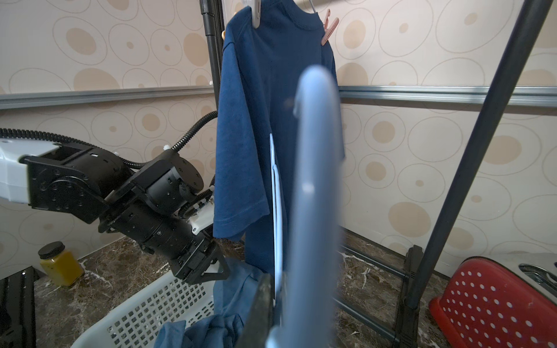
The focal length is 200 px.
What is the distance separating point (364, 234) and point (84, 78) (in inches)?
37.69

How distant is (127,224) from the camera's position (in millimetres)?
249

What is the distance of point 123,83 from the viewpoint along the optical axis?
0.61m

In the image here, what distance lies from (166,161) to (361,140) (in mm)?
523

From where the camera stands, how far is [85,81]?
0.55m

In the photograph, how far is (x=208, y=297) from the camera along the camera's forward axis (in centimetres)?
45.8

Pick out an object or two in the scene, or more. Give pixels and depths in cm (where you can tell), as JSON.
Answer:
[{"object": "pink clothespin", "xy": [328, 30]}, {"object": "yellow jar", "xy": [59, 265], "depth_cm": 48.3}]

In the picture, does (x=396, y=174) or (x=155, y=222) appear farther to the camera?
(x=396, y=174)

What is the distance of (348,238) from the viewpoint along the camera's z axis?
644mm

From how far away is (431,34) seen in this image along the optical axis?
410 millimetres

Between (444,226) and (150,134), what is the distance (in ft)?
2.81

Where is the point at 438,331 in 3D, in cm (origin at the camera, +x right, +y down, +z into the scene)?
(33.4, 30.8, 40.4)

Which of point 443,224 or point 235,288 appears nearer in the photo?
point 443,224

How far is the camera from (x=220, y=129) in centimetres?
23.2

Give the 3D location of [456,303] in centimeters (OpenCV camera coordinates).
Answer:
(34.0, 23.3, 37.0)

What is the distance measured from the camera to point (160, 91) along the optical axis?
679mm

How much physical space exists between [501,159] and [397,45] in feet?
1.05

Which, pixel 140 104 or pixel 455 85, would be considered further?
pixel 140 104
